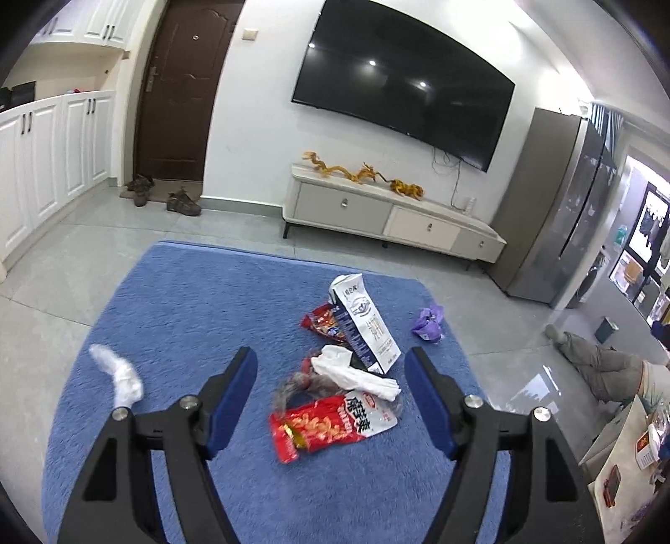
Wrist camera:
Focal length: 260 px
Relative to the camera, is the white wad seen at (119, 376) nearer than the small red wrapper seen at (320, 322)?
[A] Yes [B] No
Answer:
[A]
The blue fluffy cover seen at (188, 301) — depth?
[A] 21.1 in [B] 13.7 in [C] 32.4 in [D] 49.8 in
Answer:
[B]
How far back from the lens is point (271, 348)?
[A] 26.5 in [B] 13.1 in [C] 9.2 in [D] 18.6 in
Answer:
[B]
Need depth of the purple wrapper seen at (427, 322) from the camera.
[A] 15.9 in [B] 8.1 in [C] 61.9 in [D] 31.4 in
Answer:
[A]
